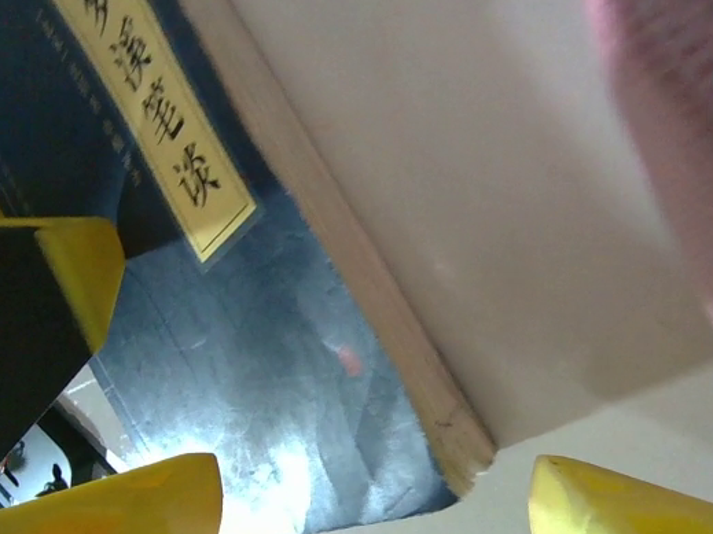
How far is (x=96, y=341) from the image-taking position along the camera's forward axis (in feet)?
0.48

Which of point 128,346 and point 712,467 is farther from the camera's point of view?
point 128,346

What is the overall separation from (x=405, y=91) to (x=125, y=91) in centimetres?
8.0

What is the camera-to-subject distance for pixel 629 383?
4.14 inches

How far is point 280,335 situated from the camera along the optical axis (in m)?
0.14

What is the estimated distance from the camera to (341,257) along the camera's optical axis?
0.13 meters

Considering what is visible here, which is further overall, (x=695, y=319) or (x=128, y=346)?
(x=128, y=346)

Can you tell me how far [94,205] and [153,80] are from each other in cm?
5.1

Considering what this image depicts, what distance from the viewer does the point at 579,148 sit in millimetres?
100

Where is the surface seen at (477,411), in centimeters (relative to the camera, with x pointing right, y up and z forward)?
(2.8, -3.4, 12.5)

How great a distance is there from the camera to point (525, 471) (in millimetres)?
122

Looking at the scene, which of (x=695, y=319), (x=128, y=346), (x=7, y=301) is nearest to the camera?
(x=695, y=319)

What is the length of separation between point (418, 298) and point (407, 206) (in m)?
0.02

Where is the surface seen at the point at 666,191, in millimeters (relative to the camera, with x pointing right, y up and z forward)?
(54, 13, 93)

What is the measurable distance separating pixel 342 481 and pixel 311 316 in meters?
0.05

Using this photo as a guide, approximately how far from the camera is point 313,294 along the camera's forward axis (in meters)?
0.13

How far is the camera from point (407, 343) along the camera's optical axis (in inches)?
4.90

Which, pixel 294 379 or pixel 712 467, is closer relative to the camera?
pixel 712 467

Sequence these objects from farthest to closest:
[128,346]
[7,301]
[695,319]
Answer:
[128,346] → [7,301] → [695,319]

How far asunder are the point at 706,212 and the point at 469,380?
0.06m

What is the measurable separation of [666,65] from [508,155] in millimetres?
31

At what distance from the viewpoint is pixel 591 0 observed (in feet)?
0.30

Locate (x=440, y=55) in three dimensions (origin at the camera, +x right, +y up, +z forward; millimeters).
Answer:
(17, 43, 110)
